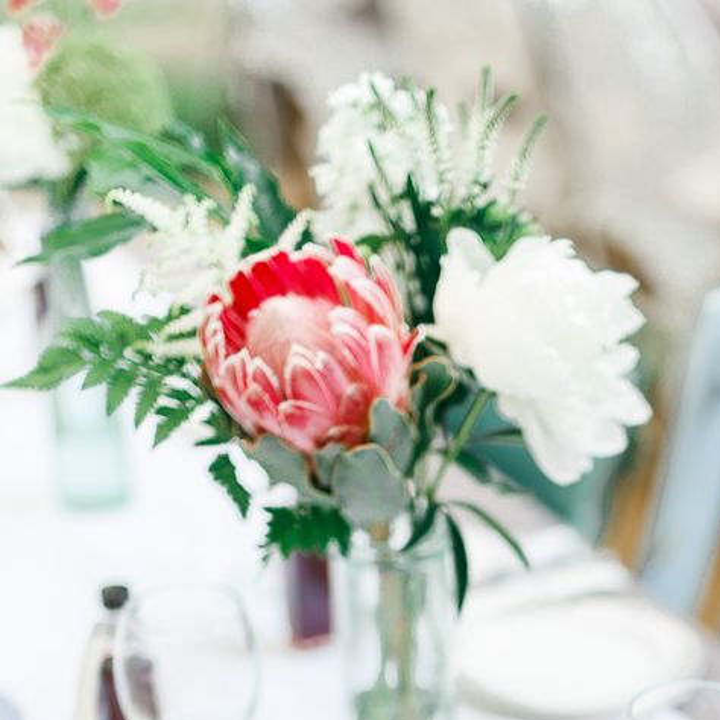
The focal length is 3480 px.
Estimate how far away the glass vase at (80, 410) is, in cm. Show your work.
Opposite edges: (72, 264), (96, 510)
Physical size ≈ 16.0 cm
Size in the image = sqrt((96 - 72)^2 + (510 - 264)^2) = 247 px
Distance = focal length * physical size / size in the image = 3480 * 16.0 / 247 = 225.4 cm
